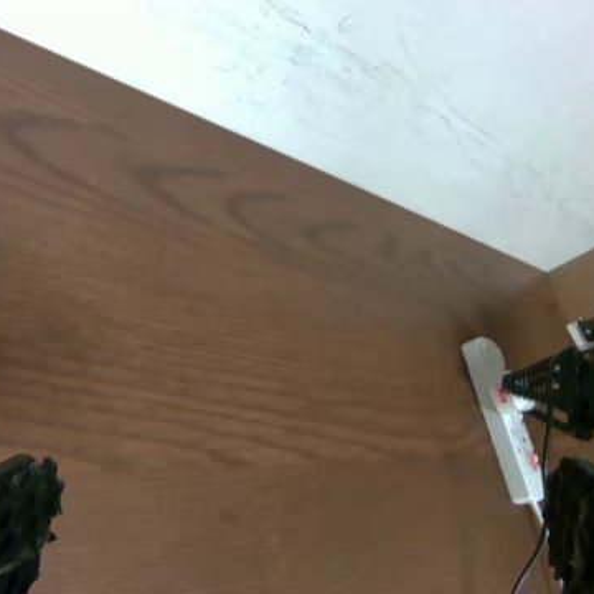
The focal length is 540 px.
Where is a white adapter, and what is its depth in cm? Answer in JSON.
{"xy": [502, 406], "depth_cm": 65.6}
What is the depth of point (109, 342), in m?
0.38
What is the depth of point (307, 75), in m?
0.54
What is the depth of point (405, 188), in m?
0.74
